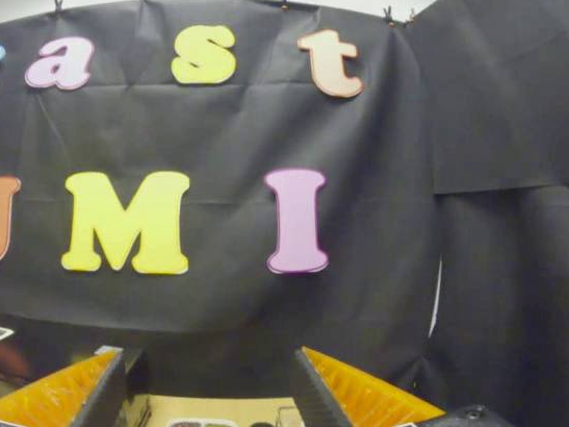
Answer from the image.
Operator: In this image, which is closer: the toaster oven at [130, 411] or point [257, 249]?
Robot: toaster oven at [130, 411]
